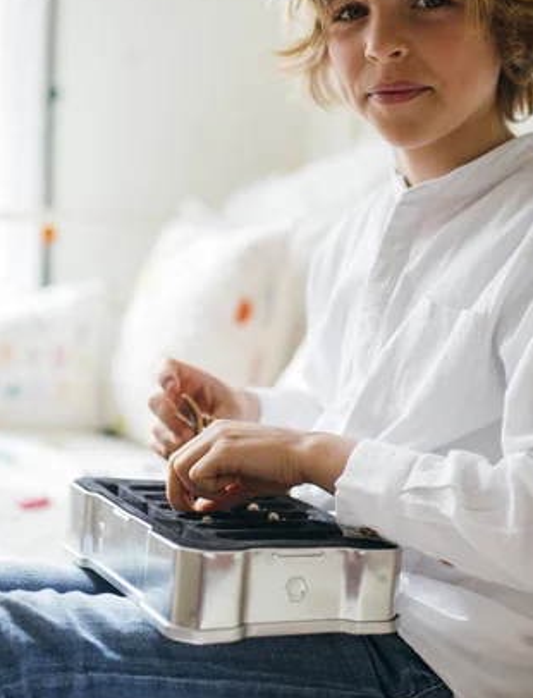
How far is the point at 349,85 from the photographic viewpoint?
0.94m

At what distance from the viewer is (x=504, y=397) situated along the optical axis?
0.82 meters

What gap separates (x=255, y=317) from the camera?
5.47 feet

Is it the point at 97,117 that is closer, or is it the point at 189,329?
the point at 189,329

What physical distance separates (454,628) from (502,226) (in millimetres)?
316

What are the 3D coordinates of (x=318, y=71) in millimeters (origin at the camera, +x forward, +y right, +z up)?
(1110, 53, 279)

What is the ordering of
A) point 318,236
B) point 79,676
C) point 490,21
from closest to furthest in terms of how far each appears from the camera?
point 79,676 → point 490,21 → point 318,236

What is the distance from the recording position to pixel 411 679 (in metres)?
0.78

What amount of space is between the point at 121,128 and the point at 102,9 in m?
0.25

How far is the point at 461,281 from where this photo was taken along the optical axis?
87 cm

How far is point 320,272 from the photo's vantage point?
3.72ft

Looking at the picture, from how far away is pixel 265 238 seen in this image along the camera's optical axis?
5.53ft

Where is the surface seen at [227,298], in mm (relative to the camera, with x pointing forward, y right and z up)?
(1671, -59, 77)

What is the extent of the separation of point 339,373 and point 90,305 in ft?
3.48

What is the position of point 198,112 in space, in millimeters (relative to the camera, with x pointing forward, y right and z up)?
(2507, -155, 540)

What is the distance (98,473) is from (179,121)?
1.16 metres

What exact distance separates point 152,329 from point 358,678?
1108 mm

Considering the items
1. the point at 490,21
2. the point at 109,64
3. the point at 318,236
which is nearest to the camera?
the point at 490,21

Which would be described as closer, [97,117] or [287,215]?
[287,215]

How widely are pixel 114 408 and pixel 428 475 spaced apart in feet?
4.23

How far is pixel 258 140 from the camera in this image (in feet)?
8.44

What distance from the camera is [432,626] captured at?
793 mm

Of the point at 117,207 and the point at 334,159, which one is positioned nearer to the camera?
the point at 334,159
